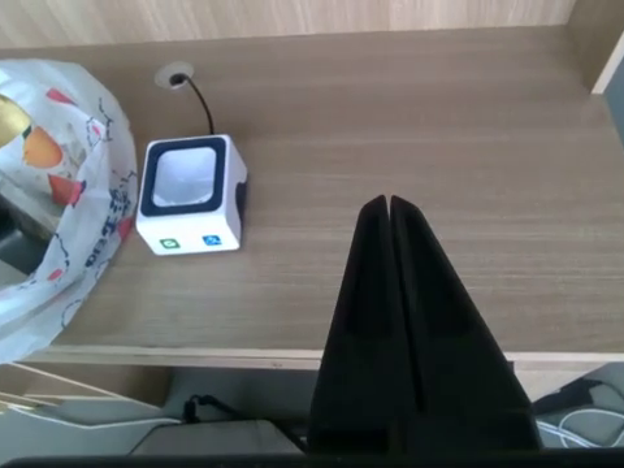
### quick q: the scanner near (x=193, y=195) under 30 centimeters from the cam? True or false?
false

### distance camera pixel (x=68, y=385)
107.5 centimeters

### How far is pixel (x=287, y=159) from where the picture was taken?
53.7 centimeters

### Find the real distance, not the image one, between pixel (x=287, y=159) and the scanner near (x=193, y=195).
13.8 centimeters

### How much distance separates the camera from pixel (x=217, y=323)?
43.5 centimeters

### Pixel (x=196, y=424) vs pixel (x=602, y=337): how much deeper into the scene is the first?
63.2 centimeters

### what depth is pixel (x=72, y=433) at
110.4 centimeters

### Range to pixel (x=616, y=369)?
102.4 centimeters

